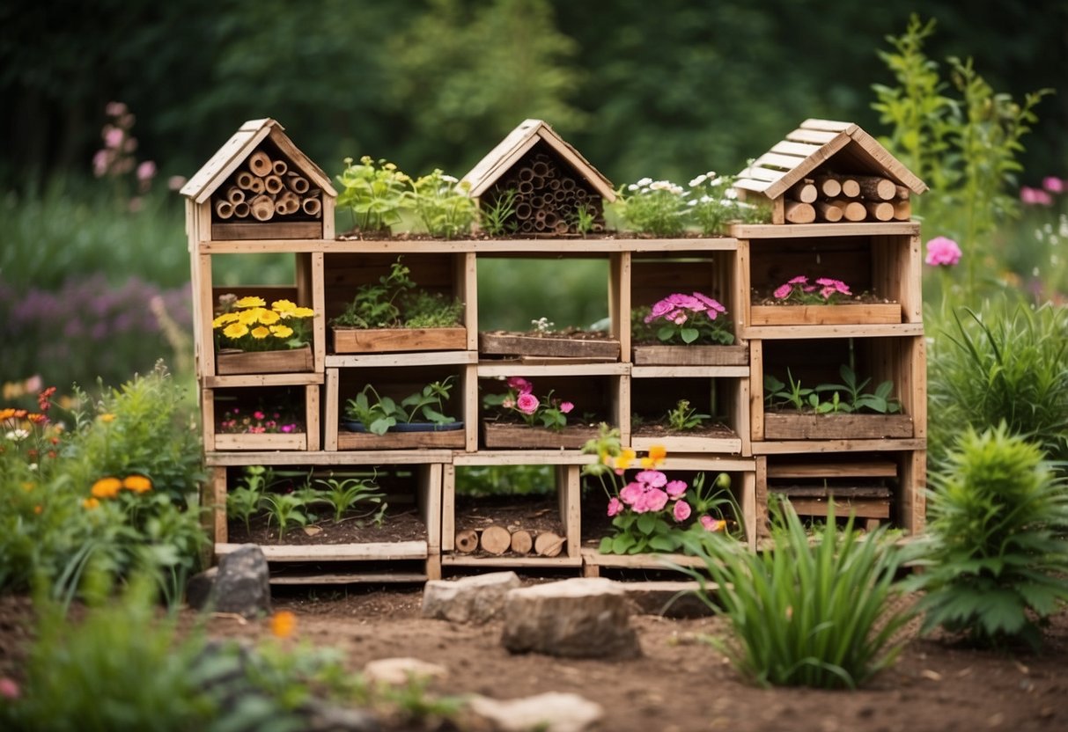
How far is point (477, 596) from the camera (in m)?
4.809
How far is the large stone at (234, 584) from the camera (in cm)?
469.5
